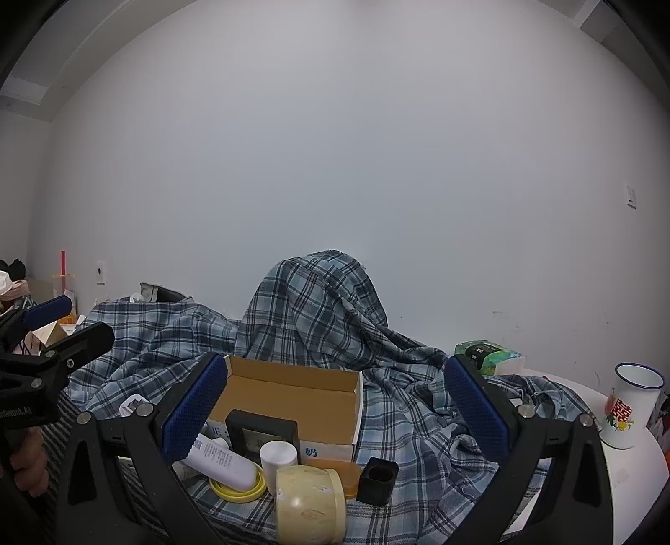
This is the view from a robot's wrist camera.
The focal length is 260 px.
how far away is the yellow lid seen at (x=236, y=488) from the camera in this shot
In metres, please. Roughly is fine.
0.16 metres

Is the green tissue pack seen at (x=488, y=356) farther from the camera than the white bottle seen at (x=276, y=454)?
yes

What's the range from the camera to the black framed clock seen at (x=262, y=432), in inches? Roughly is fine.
8 inches

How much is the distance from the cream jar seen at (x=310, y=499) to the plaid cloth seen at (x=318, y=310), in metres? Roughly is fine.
0.34 metres

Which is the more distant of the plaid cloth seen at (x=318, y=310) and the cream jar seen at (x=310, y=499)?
the plaid cloth

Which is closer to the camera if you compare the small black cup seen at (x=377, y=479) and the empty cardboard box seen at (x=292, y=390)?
the small black cup

